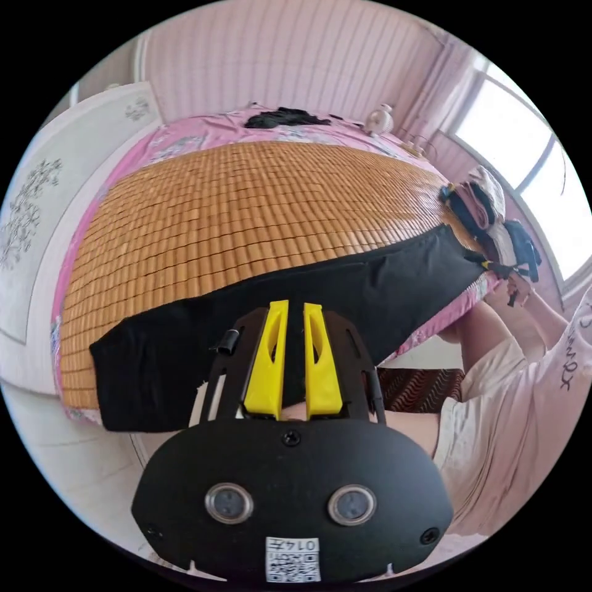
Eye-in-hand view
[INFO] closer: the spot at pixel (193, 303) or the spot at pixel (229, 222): The spot at pixel (193, 303)
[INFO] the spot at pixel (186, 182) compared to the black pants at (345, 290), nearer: The black pants at (345, 290)
